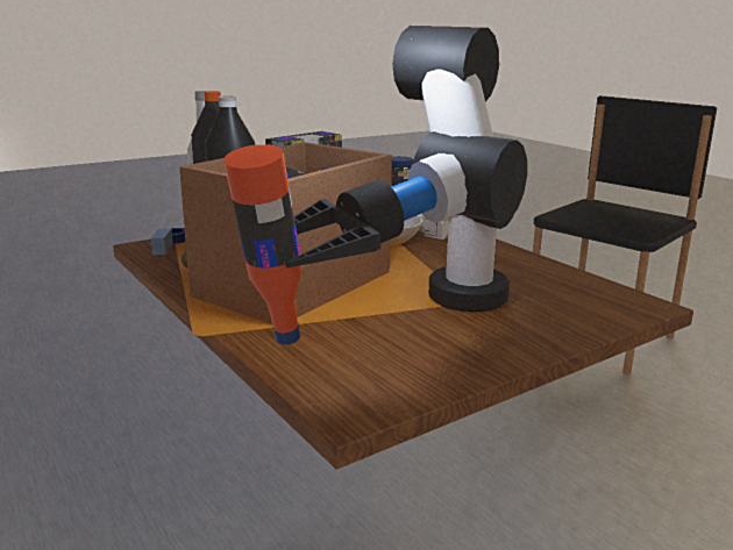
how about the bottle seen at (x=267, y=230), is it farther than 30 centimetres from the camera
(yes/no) Yes
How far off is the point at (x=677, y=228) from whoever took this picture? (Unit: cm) 229.0 centimetres
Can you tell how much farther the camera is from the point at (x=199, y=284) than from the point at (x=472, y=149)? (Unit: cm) 31.1 centimetres
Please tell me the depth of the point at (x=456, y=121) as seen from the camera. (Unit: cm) 88.0 centimetres
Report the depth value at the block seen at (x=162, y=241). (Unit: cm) 137.0 centimetres
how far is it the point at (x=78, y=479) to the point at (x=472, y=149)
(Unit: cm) 142.8 centimetres
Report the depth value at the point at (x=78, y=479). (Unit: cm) 177.6 centimetres
